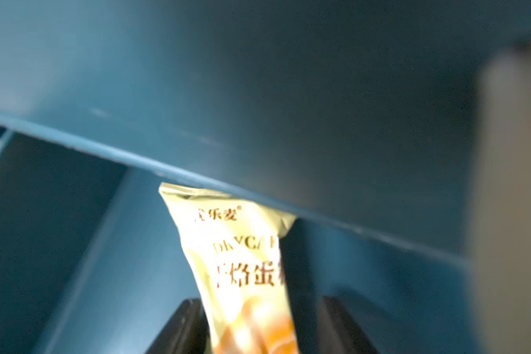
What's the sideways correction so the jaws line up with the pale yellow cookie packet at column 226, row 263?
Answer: 0.9 centimeters to the left
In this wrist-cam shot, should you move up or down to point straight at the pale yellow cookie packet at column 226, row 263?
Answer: Up
